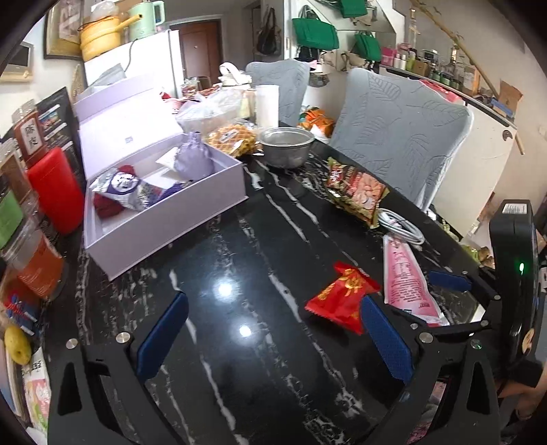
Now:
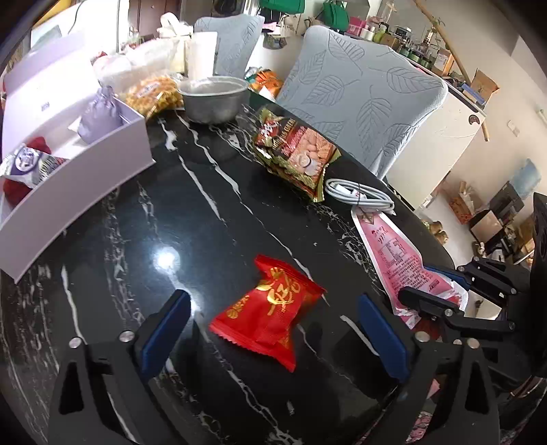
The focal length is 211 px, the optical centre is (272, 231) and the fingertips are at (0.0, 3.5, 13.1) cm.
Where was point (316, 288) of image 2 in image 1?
[374, 284]
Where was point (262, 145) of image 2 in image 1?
[332, 187]
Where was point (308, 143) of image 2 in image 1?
[365, 185]
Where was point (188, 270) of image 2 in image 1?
[286, 274]
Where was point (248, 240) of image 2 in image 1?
[327, 255]
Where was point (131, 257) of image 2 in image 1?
[239, 265]
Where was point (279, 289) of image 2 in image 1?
[353, 279]
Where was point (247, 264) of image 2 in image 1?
[327, 269]
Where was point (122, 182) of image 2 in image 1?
[222, 211]
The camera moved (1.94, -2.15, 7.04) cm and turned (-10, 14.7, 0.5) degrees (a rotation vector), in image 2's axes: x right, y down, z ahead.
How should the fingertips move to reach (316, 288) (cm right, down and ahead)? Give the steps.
In image 1: (374, 284)
Lens distortion: too large to triangulate
Estimated depth ≈ 13.4 cm
Right of the camera = (x - centre x) × depth / focal length = (316 - 272) × 13.4 / 211 = 2.8 cm
Down from the camera = (y - centre y) × depth / focal length = (288 - 231) × 13.4 / 211 = 3.6 cm
From the fingertips = (right, down, depth) - fingertips = (2.8, 3.6, 13.4) - (0.0, 3.5, 13.1) = (2.8, 0.1, 0.3) cm
Would the fingertips close on that exact spot? maybe
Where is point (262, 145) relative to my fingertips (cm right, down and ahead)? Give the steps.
In image 1: (332, 187)
Lens distortion: too large to triangulate
Estimated depth ≈ 18.1 cm
Right of the camera ≈ -0.9 cm
Down from the camera ≈ -7.9 cm
From the fingertips = (right, down, depth) - fingertips = (-0.9, -7.9, 18.1) - (0.0, 3.5, 13.1) = (-0.9, -11.4, 5.0) cm
Would the fingertips close on that exact spot? no
